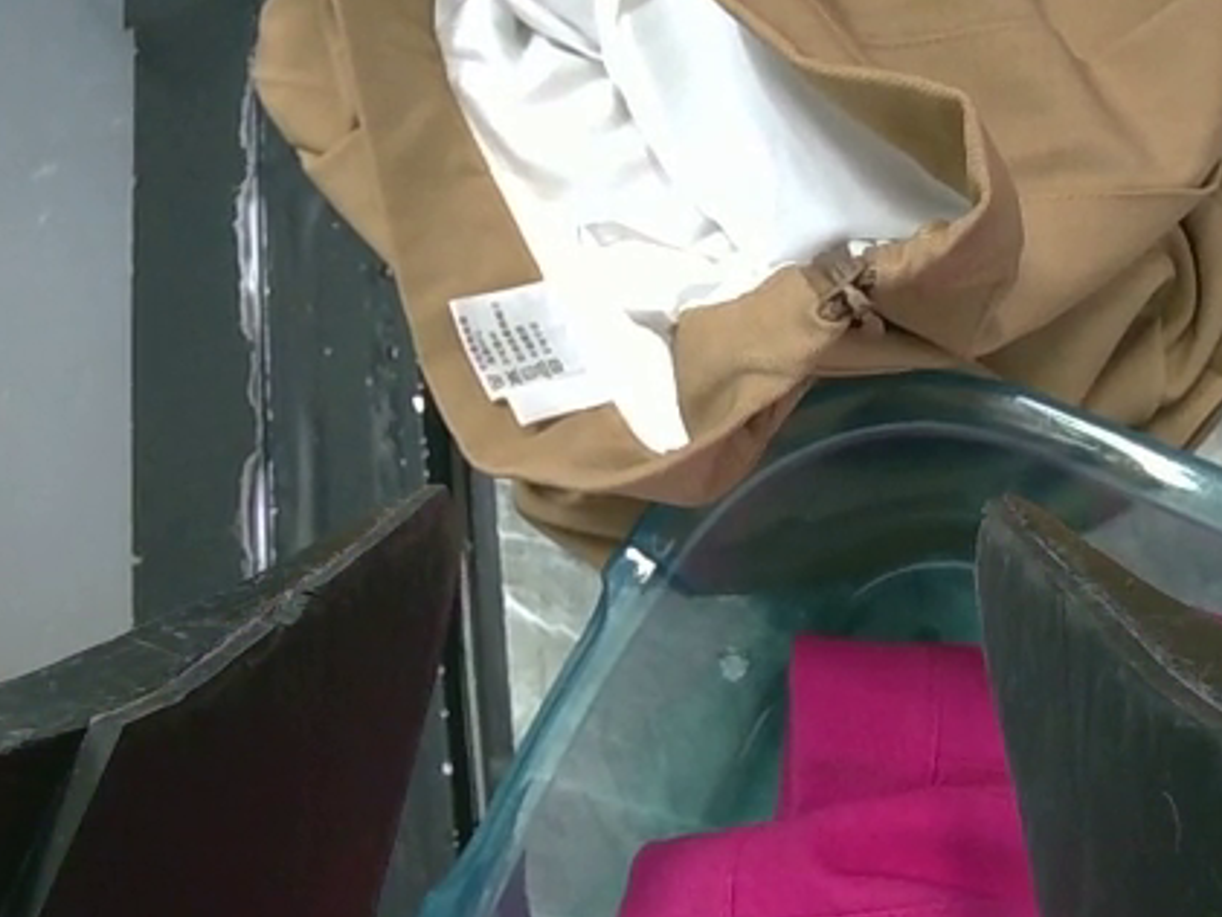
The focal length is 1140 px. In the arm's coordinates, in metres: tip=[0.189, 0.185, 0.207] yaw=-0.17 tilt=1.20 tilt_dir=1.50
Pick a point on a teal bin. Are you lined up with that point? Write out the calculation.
Teal bin: at (846, 538)
Where the gripper would land, going straight down: (886, 638)
Error right in the image ≈ -0.009 m
Error up in the image ≈ 0.026 m
Image right, in the arm's axes = (cos(yaw), sin(yaw)) = (cos(-0.17), sin(-0.17)) = (0.986, -0.169)
Image up, in the arm's axes = (-sin(yaw), cos(yaw)) = (0.169, 0.986)
Move = error right · image right + error up · image up = -0.009 · (0.986, -0.169) + 0.026 · (0.169, 0.986) = (-0.004, 0.027) m
Target = tip + move = (0.189, 0.185) + (-0.004, 0.027) = (0.185, 0.212) m
Length of the move = √((-0.004)² + 0.027²) = 0.027 m
Lined up (within 0.02 m)? 0.027 ≥ 0.02, so no
